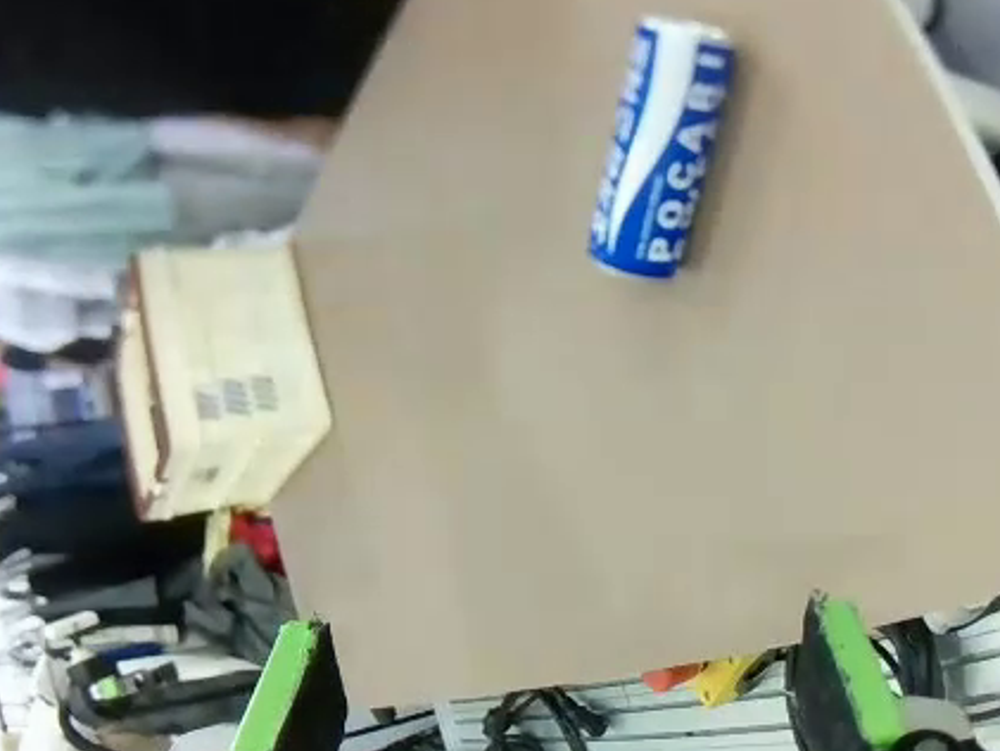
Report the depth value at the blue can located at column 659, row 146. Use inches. 17 in.
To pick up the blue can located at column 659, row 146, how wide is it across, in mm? 53 mm.
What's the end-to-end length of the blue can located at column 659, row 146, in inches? 5 in.
